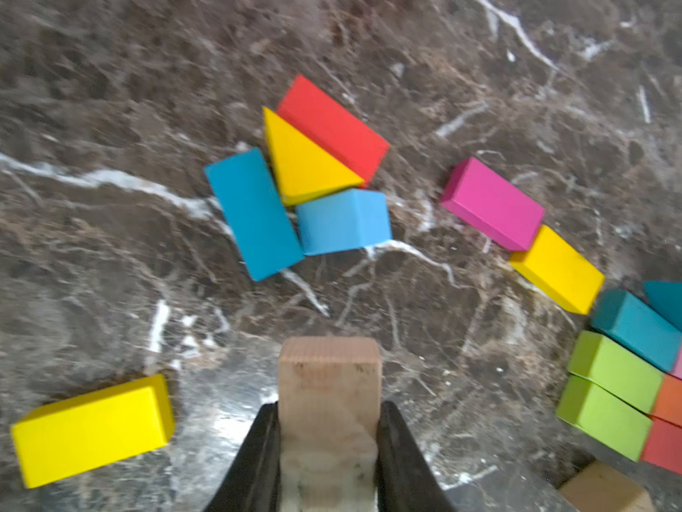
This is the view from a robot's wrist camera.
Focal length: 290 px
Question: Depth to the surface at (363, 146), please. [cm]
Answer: Somewhere near 15.8cm.

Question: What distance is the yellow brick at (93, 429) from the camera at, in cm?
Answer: Roughly 12.9cm.

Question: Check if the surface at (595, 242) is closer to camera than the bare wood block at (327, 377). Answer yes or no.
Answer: No.

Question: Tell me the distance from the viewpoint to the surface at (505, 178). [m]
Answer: The camera is 0.199m from the surface at (505, 178).

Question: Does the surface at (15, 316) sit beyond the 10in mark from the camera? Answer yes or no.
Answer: No.

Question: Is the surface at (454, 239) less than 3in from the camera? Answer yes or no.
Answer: No.

